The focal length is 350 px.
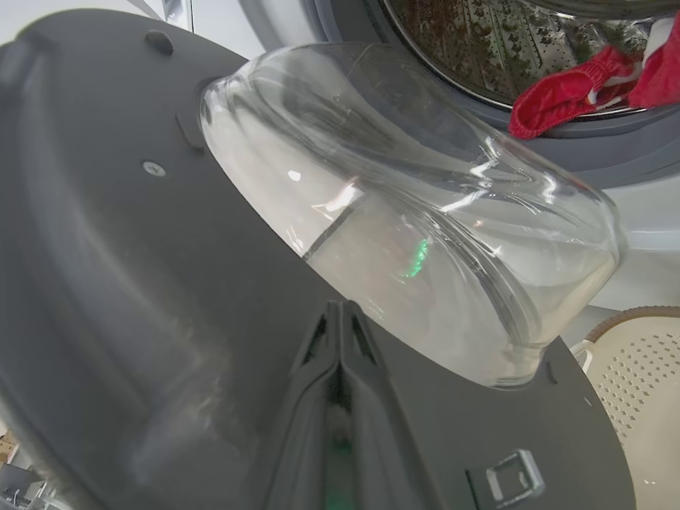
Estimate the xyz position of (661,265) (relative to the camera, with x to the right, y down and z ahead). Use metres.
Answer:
(0.321, 0.011, 0.347)

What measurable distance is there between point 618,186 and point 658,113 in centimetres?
6.6

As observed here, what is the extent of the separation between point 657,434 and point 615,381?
0.331 ft

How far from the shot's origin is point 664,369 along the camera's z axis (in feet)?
1.32

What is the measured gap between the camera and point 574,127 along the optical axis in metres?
0.35

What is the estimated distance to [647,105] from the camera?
0.29 m

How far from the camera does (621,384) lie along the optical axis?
1.325 feet

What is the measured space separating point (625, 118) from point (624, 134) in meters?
0.01

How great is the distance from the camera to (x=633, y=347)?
0.40m

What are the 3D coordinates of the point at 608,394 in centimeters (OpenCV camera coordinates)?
(30.9, 16.2, 40.2)

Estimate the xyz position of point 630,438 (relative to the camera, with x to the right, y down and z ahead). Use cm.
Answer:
(34.8, 22.0, 41.4)

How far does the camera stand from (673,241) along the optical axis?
0.32 meters

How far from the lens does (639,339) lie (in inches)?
15.63

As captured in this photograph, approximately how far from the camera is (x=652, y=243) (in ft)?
1.10

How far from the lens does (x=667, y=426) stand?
16.55 inches
